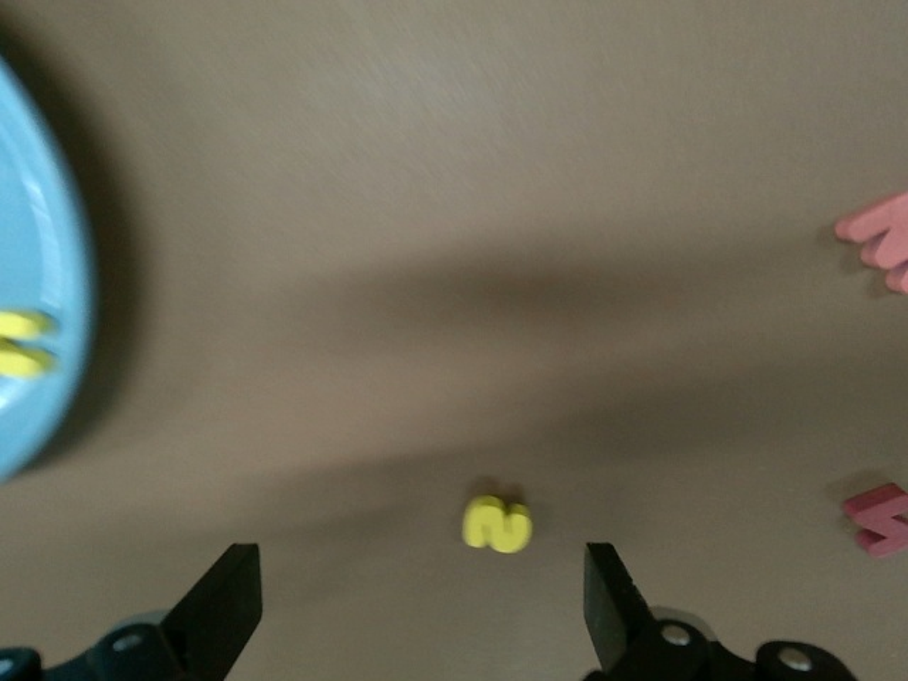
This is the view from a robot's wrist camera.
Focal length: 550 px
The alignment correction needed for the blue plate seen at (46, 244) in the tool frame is thirteen centimetres to the left and nine centimetres up.
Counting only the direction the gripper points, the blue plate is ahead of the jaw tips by three centimetres.
